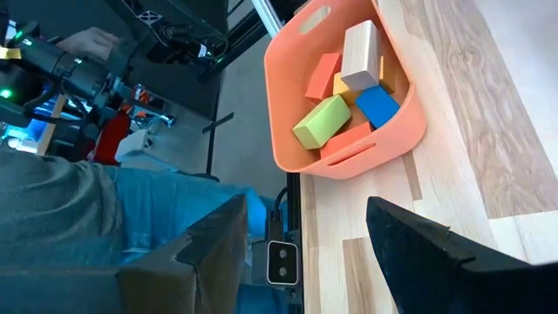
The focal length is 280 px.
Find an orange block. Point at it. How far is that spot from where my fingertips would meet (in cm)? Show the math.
Where the fingertips would meet: pixel (310, 206), depth ≈ 10.9 cm
Orange block: pixel (320, 86), depth ≈ 34.3 cm
Ahead = object depth - fingertip depth = 34.3 - 10.9 = 23.4 cm
Right of the fingertips ≈ 3.5 cm
Down from the fingertips ≈ -10.7 cm
Distance = √(ahead² + right² + down²) = √(23.4² + 3.5² + (-10.7)²) = 26.0 cm
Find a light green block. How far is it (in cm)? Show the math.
Pixel: (320, 125)
Edge pixels: (301, 142), (344, 102)
Size in the image = √((344 - 301)² + (142 - 102)²) = 59 px
Real size ≈ 6.6 cm
Depth = focal length × real size / size in the image = 280 × 6.6 / 59 = 31.3 cm
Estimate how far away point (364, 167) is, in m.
0.27
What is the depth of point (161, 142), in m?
3.16
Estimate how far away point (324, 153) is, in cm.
30.4
